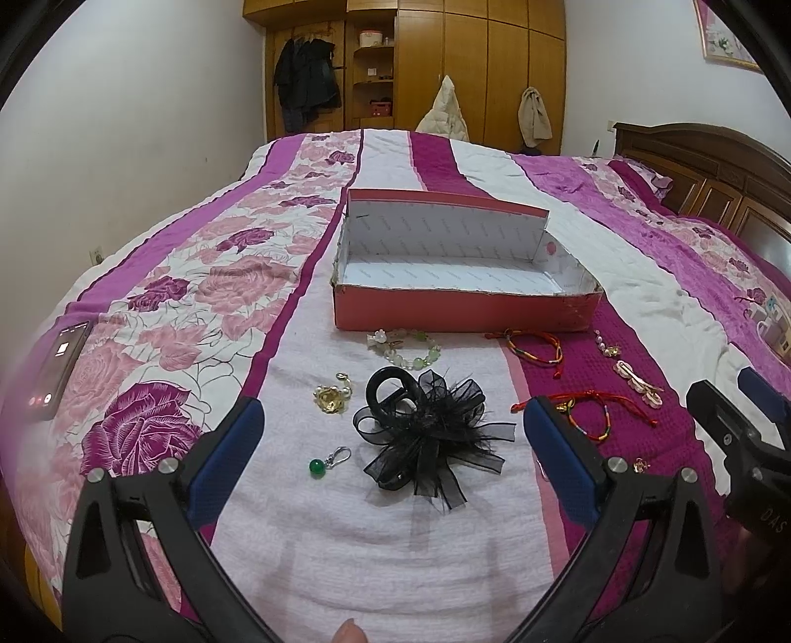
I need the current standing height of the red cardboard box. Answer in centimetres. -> About 7.2 cm.
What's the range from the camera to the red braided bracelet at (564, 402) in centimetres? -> About 20.0 cm.
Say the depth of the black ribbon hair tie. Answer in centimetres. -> About 15.5 cm.
